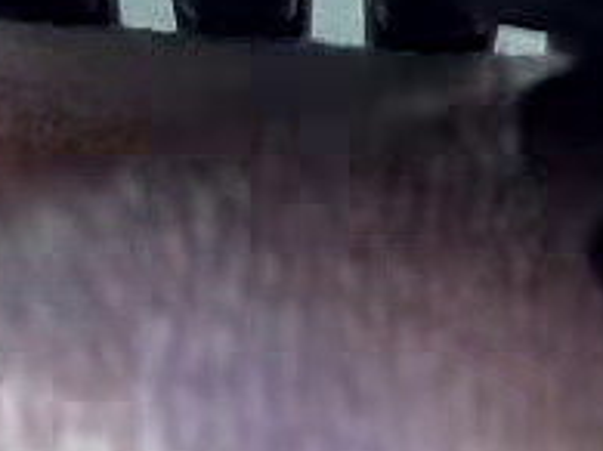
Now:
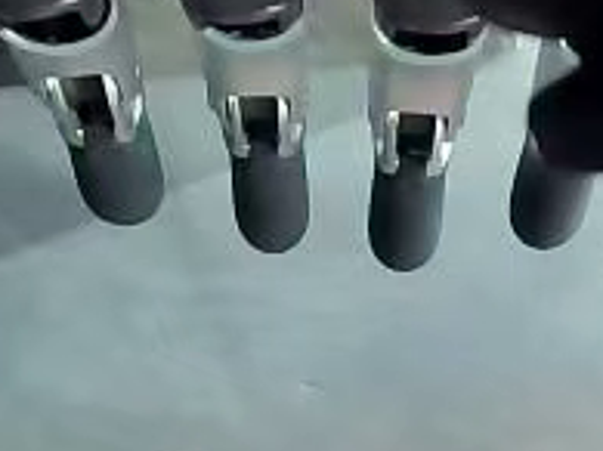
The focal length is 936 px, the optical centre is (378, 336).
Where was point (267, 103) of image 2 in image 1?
moved
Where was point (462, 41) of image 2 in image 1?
moved
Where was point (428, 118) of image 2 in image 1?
moved
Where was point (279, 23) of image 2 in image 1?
moved
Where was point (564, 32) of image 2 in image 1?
on the gripper
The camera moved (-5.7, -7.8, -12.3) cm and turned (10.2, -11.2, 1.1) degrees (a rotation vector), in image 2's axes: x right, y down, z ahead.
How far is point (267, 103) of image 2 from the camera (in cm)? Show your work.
Same point in image 1: it moved, so can't triangulate
Estimated depth ≈ 15.0 cm
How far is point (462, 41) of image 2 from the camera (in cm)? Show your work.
Same point in image 1: it moved, so can't triangulate
Estimated depth ≈ 12.9 cm
